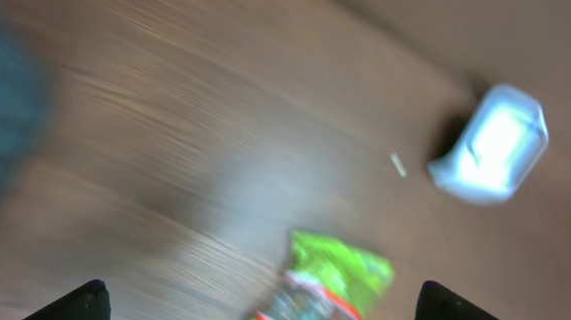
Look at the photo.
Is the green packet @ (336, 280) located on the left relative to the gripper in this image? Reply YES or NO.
NO.

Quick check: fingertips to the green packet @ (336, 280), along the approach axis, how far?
Approximately 10 in.

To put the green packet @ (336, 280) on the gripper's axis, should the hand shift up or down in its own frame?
Down.

